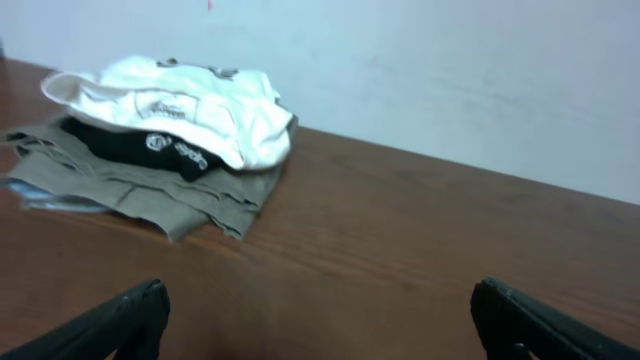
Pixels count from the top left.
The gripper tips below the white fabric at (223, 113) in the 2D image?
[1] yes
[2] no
1

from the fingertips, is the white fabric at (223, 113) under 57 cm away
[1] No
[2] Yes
2

